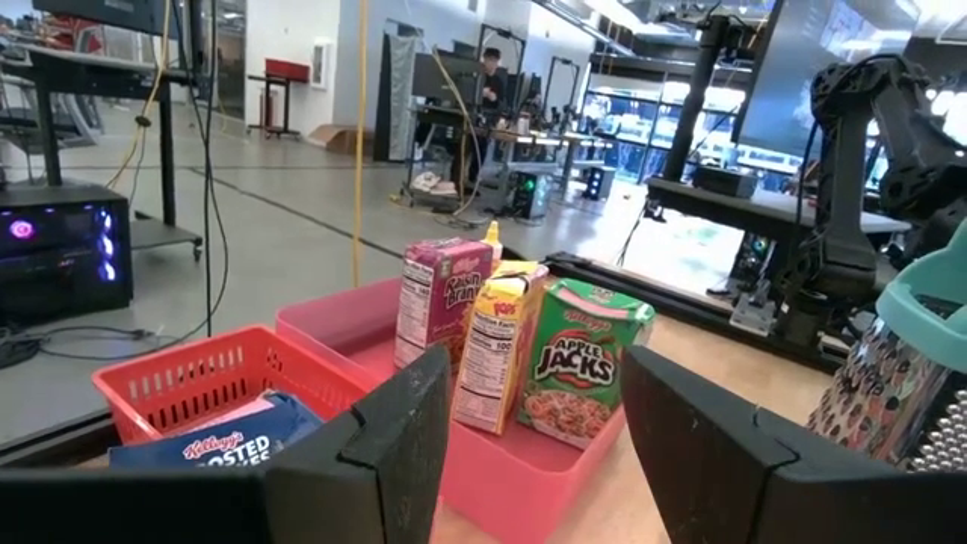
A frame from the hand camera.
Q: In this picture, the purple carton near (447, 269) is left of the gripper or right?
A: Left.
Q: Do you know how far the fingertips are from the yellow carton near (511, 292)? Measure in millimeters.
A: About 228 millimetres.
Q: Where does the red tray near (515, 475) lie vertically with respect to the gripper's line of approach, according to the wrist camera? Measure in millimeters.
A: Down by 137 millimetres.
Q: Along the approach direction, how far is the purple carton near (447, 269) past the fingertips? Measure in millimeters.
A: About 279 millimetres.
